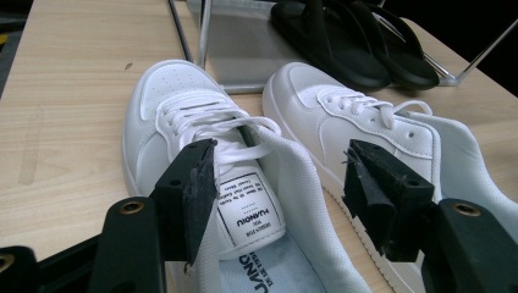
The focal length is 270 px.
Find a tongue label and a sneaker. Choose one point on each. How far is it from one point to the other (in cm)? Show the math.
Tongue label: pixel (248, 214), depth: about 16.0 cm
Sneaker: pixel (273, 250), depth: about 17.4 cm
Gap across the image: about 3.2 cm
Depth gap = 17.4 - 16.0 = 1.4 cm
Straight-line distance = sqrt(gap across the image^2 + depth gap^2) = sqrt(3.2^2 + 1.4^2) = 3.5 cm
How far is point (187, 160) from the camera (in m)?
0.09
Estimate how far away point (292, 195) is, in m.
0.16
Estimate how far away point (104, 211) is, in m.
0.20
